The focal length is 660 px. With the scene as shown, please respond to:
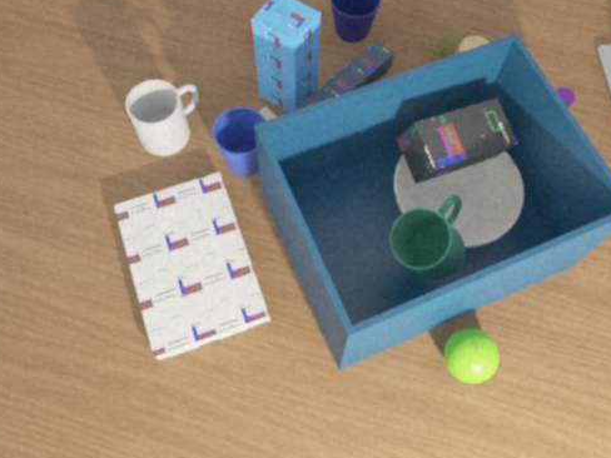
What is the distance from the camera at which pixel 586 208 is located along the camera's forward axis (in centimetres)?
90.6

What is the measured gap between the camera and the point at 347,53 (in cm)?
116.7

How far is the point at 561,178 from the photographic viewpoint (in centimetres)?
93.7

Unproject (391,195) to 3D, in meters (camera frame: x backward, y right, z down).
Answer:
(-1.059, 0.139, -0.054)

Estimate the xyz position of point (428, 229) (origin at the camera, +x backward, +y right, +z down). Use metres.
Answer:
(-0.946, 0.178, 0.001)

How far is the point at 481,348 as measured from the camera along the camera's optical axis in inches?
35.54

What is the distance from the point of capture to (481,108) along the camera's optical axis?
938mm

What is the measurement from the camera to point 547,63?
3.809ft

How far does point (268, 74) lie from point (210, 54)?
0.170 meters

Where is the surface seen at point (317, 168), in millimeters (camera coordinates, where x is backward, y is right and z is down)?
(-1032, 19, -96)

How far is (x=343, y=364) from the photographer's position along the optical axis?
0.929m

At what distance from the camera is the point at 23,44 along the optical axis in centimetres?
117.1

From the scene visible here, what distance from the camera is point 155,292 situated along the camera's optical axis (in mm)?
973
